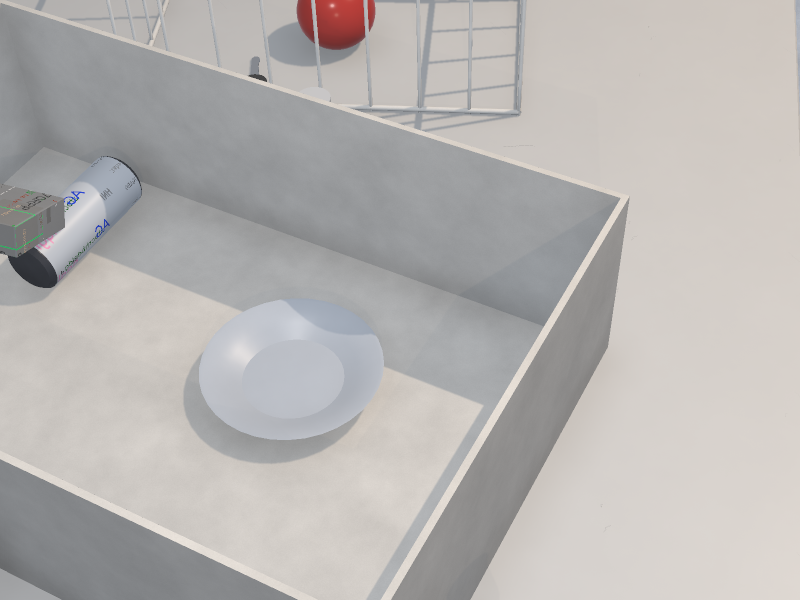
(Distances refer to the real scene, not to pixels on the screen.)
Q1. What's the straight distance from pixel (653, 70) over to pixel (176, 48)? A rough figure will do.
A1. About 51 cm.

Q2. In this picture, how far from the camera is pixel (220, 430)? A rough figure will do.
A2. About 100 cm.

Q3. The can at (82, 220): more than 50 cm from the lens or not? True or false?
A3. True.

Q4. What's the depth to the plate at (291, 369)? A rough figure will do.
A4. About 104 cm.

